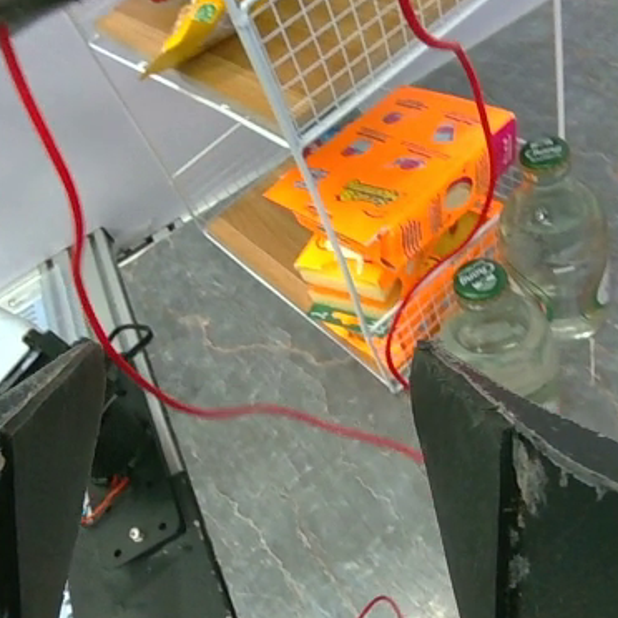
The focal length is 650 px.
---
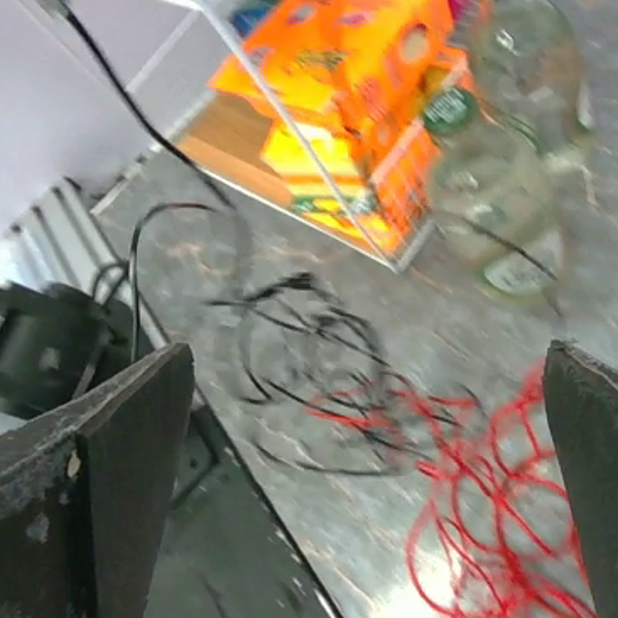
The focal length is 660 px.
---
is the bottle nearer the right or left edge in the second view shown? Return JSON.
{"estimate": "right"}
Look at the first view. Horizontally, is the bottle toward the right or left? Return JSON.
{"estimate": "right"}
